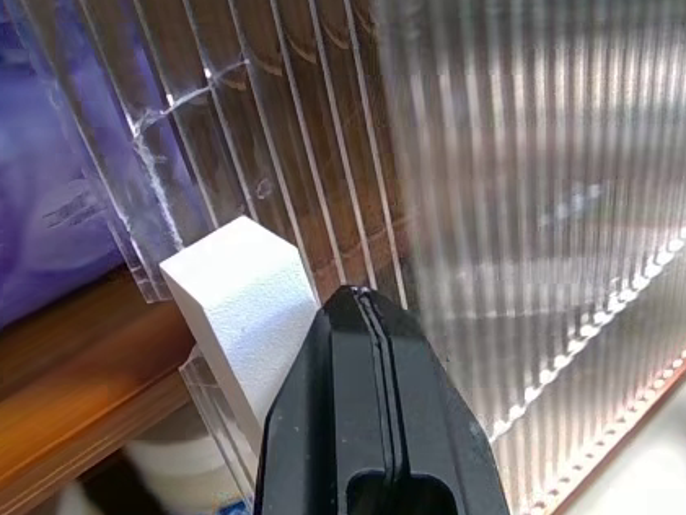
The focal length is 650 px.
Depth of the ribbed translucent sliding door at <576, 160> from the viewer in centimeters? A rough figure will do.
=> Approx. 17 centimetres
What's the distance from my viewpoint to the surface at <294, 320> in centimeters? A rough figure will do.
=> Approx. 10 centimetres
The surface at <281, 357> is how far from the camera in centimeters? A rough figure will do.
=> Approx. 10 centimetres
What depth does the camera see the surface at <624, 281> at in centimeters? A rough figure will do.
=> Approx. 22 centimetres
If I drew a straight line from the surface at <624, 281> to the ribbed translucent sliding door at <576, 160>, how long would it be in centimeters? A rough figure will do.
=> Approx. 7 centimetres
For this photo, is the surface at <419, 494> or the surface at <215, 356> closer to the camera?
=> The surface at <419, 494>
